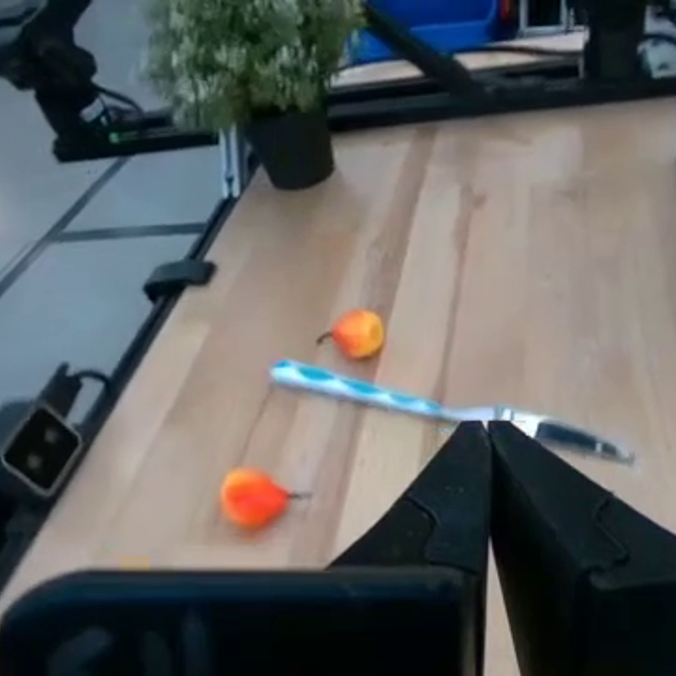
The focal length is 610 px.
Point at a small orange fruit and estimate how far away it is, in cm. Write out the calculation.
Pixel: (355, 331)
Edges: (342, 349), (378, 316)
Size in pixels = √((378 - 342)² + (349 - 316)²) = 49 px
True size ≈ 3.2 cm
Depth = focal length · true size / size in pixels = 610 · 3.2 / 49 = 39.8 cm
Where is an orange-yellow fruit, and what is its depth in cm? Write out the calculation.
Pixel: (256, 498)
Edges: (221, 485), (280, 514)
Size in pixels = √((280 - 221)² + (514 - 485)²) = 66 px
True size ≈ 3.5 cm
Depth = focal length · true size / size in pixels = 610 · 3.5 / 66 = 32.3 cm
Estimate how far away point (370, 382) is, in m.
0.388
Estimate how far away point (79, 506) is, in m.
0.360
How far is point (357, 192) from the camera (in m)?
0.555
